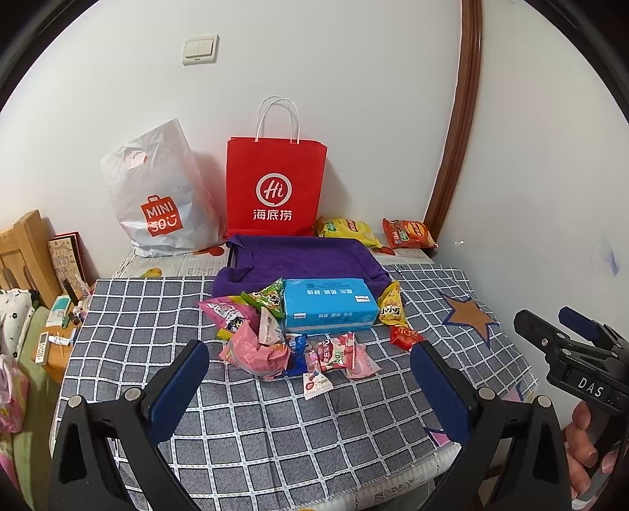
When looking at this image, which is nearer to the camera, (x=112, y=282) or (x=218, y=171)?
(x=112, y=282)

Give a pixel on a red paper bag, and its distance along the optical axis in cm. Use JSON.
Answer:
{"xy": [275, 188], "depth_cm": 54.5}

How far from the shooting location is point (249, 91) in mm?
461

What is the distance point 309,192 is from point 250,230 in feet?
0.57

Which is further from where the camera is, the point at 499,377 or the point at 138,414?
the point at 499,377

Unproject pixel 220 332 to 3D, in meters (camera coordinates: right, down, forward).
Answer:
(-0.124, 0.082, 0.312)

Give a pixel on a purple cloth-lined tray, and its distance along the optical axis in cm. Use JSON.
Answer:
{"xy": [298, 259], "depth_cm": 58.2}

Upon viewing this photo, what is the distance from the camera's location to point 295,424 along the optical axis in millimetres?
260

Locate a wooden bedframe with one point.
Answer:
(23, 255)

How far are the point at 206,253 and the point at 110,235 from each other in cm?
39.0

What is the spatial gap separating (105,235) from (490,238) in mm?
1206

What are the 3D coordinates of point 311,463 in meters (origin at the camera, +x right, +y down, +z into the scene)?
(0.002, 0.222, 0.218)

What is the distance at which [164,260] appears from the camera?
1.673 feet

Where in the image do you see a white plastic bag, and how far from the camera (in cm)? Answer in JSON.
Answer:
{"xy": [161, 200], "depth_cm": 44.4}

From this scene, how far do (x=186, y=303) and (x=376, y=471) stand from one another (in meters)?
0.41

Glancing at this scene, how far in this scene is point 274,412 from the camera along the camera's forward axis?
0.886 ft

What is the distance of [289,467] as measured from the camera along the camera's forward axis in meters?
0.21

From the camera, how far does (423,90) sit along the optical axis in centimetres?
52.4

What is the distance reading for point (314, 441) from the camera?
24.3cm

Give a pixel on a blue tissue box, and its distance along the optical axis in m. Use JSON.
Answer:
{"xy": [328, 308], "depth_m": 0.372}

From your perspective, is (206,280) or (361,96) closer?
(206,280)

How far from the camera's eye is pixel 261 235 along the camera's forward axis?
1.978 ft

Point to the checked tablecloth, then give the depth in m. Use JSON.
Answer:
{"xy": [275, 424], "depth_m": 0.257}
